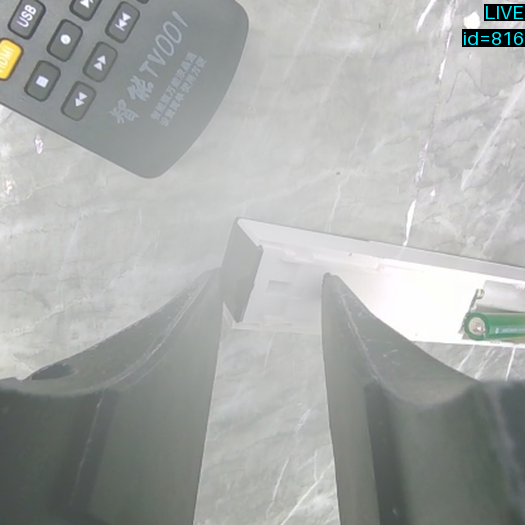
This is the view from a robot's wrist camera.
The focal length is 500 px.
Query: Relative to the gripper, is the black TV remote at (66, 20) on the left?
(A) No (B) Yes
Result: B
